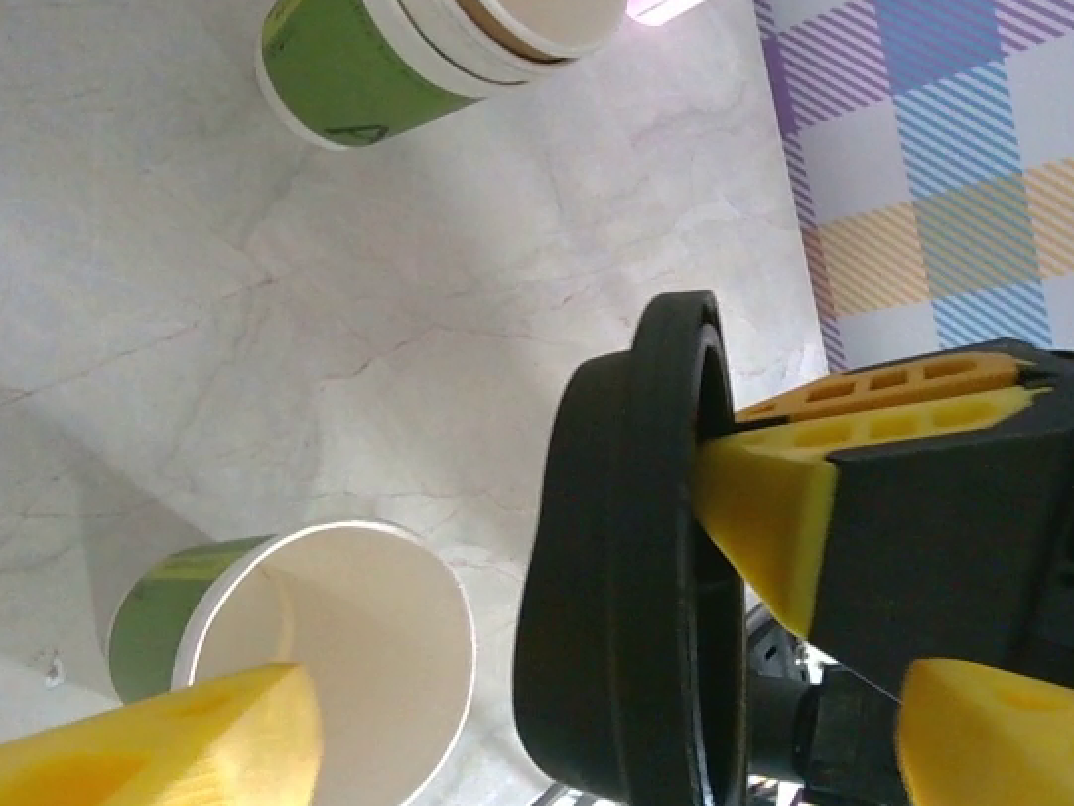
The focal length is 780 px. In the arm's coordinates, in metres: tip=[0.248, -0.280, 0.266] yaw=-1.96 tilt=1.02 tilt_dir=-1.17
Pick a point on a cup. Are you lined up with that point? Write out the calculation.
Cup: pixel (348, 600)
Where the gripper would land, going straight down: (37, 617)
Error right in the image ≈ 0.080 m
Error up in the image ≈ 0.003 m
Image right, in the arm's axes = (cos(yaw), sin(yaw)) = (cos(-1.96), sin(-1.96)) = (-0.379, -0.925)
Image up, in the arm's axes = (-sin(yaw), cos(yaw)) = (0.925, -0.379)
Move = error right × image right + error up × image up = 0.080 × (-0.379, -0.925) + 0.003 × (0.925, -0.379) = (-0.028, -0.075) m
Goal = tip + move = (0.248, -0.280) + (-0.028, -0.075) = (0.220, -0.355) m
Distance to move = √((-0.028)² + (-0.075)²) = 0.080 m
Lined up (within 0.02 m)? 0.080 ≥ 0.02, so no
